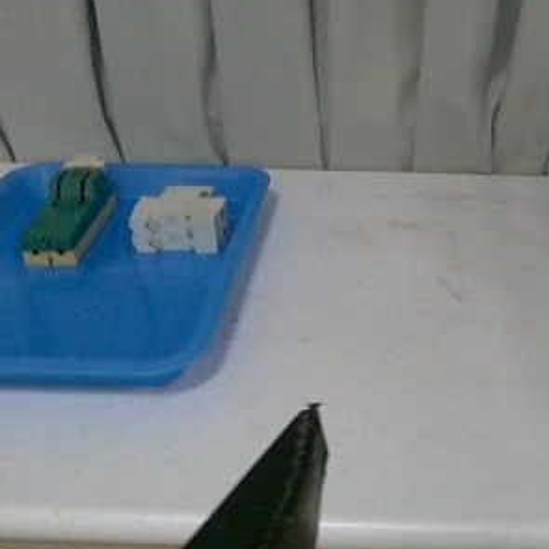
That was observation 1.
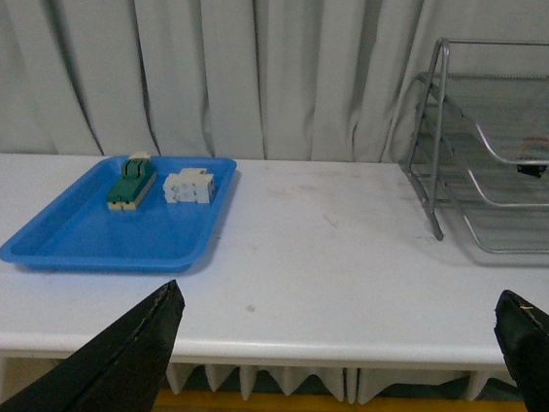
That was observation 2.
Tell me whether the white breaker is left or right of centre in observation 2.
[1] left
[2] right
[1]
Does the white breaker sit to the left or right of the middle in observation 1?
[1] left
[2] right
[1]
